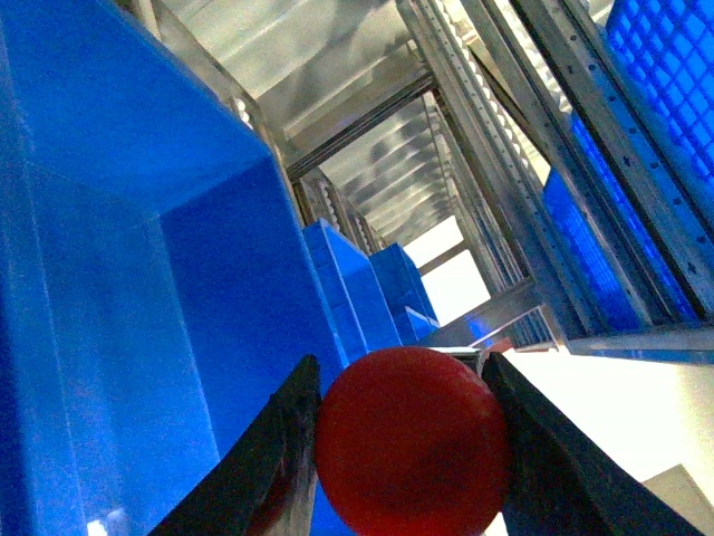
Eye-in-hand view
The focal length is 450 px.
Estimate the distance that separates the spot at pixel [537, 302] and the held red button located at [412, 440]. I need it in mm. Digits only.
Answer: 1027
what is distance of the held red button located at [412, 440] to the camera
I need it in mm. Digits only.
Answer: 80
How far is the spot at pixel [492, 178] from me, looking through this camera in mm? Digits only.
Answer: 1080
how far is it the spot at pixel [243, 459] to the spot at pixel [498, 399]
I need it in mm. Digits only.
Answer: 48
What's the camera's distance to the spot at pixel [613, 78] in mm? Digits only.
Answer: 465
